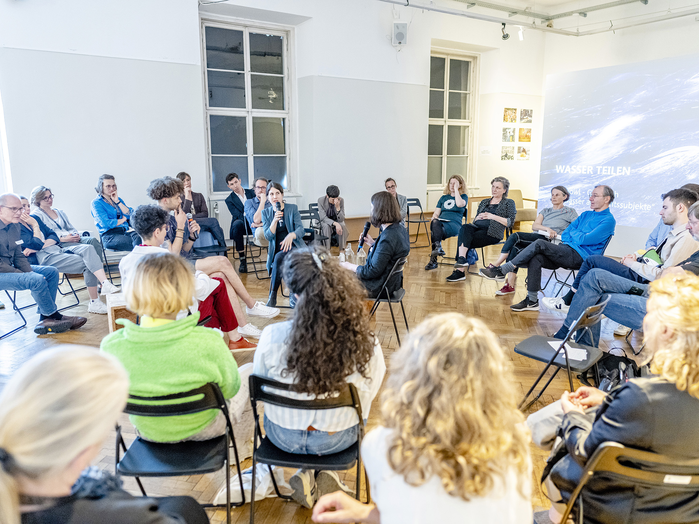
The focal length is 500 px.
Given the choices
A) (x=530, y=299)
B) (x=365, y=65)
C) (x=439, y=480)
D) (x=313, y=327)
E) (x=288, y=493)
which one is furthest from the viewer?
(x=365, y=65)

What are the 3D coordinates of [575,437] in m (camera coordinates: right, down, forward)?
(0.75, 0.58, 1.66)

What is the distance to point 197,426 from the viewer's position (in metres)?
1.91

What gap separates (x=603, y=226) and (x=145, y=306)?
4314mm

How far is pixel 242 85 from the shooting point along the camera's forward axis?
26.1 feet

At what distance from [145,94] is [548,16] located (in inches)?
305

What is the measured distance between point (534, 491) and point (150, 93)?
256 inches

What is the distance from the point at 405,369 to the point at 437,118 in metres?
9.65

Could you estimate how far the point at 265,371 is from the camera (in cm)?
190

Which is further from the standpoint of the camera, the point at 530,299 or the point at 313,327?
the point at 530,299

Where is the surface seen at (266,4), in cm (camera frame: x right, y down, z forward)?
(-121, -376, 731)

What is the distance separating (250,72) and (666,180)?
6.45m

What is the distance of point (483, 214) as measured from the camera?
6.26 meters

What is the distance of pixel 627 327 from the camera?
4303 millimetres

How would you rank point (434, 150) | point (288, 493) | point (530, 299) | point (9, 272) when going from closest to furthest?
point (288, 493) → point (9, 272) → point (530, 299) → point (434, 150)

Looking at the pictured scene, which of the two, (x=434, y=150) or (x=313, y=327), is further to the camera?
(x=434, y=150)

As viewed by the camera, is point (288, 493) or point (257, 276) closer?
point (288, 493)

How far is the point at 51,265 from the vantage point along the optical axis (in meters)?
4.84

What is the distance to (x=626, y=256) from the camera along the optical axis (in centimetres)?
387

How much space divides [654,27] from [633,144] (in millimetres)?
2614

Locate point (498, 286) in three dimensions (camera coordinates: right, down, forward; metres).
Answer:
(1.76, 0.29, 5.91)

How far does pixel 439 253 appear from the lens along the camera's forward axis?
7336 mm

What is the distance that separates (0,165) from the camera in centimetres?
639
